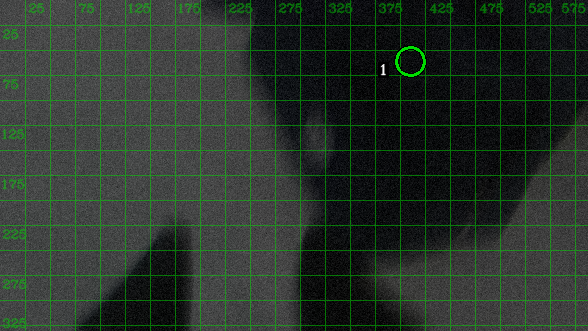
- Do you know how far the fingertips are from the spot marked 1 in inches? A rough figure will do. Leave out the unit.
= 7
